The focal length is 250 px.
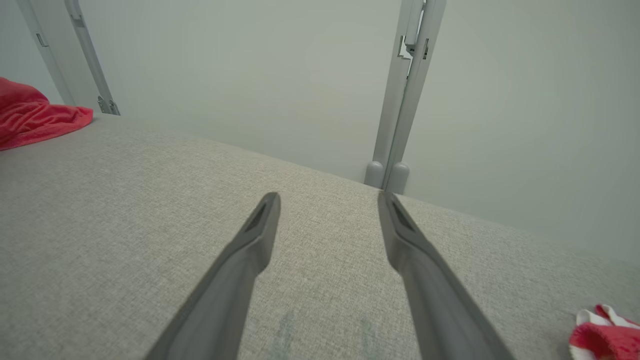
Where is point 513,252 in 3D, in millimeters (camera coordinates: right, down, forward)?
(174, 66, 215)

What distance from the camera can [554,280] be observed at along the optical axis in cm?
18.9

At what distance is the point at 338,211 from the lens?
0.786 ft

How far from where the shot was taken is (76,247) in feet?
0.577

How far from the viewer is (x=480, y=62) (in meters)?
0.421

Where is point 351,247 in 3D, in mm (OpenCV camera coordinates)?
(26, 56, 200)

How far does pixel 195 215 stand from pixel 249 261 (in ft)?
0.538

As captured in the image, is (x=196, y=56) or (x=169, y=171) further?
(x=196, y=56)

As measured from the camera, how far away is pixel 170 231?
19.7 centimetres

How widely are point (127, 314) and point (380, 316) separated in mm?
153

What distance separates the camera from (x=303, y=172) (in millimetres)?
308

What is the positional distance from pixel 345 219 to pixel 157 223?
0.534 feet

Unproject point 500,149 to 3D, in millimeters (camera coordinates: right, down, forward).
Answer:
(358, -58, 477)

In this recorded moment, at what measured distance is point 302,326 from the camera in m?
0.143

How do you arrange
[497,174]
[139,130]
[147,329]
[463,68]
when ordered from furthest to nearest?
1. [497,174]
2. [463,68]
3. [139,130]
4. [147,329]

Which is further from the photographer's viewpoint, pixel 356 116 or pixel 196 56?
pixel 196 56

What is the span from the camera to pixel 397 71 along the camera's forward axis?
47.1cm

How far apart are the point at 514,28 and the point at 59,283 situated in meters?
0.619

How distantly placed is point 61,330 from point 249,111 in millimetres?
583

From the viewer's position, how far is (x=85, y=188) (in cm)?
23.5

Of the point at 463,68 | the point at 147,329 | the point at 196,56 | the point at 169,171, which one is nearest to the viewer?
the point at 147,329

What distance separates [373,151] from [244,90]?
0.359 m

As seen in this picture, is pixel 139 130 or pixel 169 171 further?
pixel 139 130
